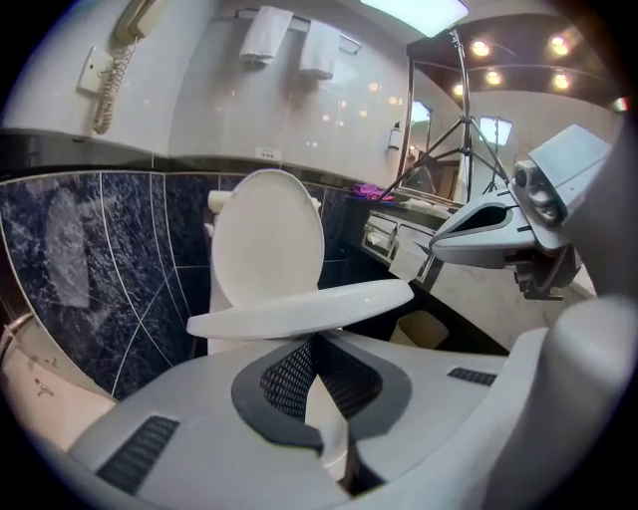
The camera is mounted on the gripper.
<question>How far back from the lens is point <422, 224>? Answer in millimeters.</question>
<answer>It's 405 millimeters away.</answer>
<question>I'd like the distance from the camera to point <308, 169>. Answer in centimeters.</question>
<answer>It's about 61.3 centimeters away.</answer>
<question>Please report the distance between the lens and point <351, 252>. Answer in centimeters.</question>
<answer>The camera is 90.6 centimeters from point <351, 252>.</answer>
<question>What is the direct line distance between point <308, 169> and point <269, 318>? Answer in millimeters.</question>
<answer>That's roughly 663 millimeters.</answer>
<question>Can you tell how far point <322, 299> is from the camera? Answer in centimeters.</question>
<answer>Somewhere near 8.7 centimeters.</answer>
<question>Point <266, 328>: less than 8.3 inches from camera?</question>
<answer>Yes</answer>
